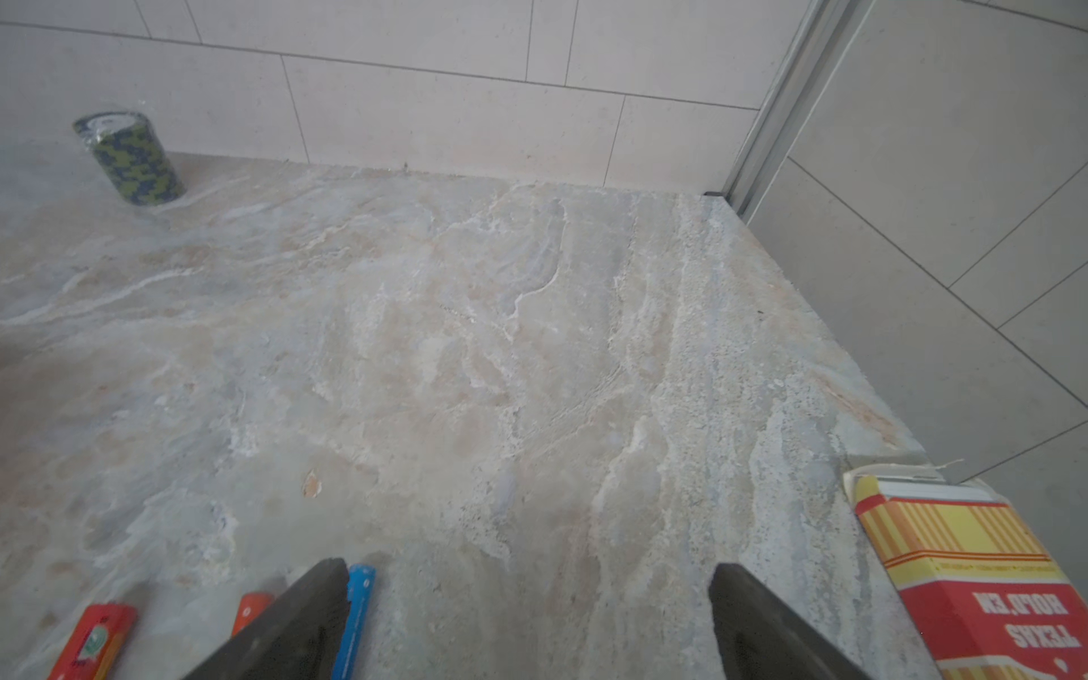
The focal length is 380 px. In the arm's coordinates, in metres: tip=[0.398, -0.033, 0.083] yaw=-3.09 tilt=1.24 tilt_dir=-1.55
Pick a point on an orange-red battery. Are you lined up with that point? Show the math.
Orange-red battery: at (103, 627)
Where the gripper would land if it went straight down: (510, 644)
Error right in the image ≈ -0.139 m
Error up in the image ≈ -0.002 m
Image right, in the arm's axes = (cos(yaw), sin(yaw)) = (cos(-3.09), sin(-3.09)) = (-0.999, -0.052)
Image up, in the arm's axes = (-sin(yaw), cos(yaw)) = (0.052, -0.999)
Move = error right × image right + error up × image up = -0.139 × (-0.999, -0.052) + (-0.002) × (0.052, -0.999) = (0.139, 0.009) m
New position = tip + move = (0.398, -0.033) + (0.139, 0.009) = (0.537, -0.024) m
Length of the move = √(0.139² + 0.009²) = 0.139 m
Lined up (within 0.02 m)? 0.139 ≥ 0.02, so no
